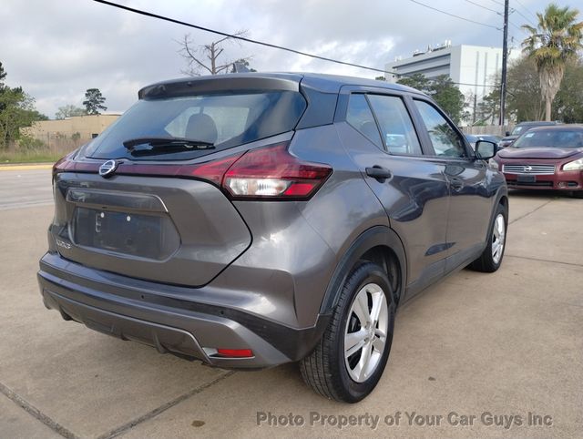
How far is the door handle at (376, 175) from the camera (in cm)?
215.0
